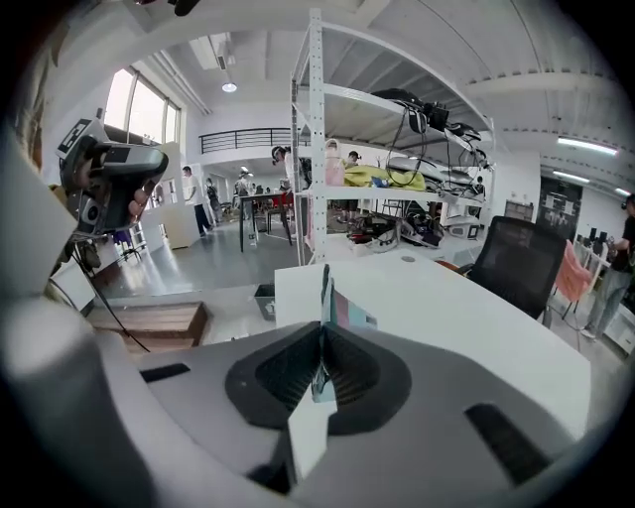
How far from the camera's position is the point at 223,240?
2477 millimetres

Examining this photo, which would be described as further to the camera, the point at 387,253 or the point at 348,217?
the point at 348,217

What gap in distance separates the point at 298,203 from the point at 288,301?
869 millimetres

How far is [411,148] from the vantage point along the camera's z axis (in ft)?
3.49

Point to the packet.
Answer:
(327,293)

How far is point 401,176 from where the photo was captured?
0.68 m

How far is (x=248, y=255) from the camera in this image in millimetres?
1813

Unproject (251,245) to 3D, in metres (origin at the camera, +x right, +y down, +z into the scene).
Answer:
(-1.090, -0.060, 2.173)

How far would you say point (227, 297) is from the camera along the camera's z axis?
117.7 centimetres

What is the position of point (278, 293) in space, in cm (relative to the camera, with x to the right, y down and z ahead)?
(-12.3, 12.2, 39.8)

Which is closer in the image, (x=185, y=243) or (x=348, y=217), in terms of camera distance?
(x=185, y=243)

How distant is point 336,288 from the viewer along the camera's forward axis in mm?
414

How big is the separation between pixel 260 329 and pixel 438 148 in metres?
2.10

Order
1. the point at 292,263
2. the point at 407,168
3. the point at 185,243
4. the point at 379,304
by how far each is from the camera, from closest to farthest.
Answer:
the point at 379,304 → the point at 407,168 → the point at 292,263 → the point at 185,243

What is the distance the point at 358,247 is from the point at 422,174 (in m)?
0.66

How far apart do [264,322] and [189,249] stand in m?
2.11

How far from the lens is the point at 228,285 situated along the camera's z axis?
1.19 metres

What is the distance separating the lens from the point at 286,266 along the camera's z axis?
153.2 cm
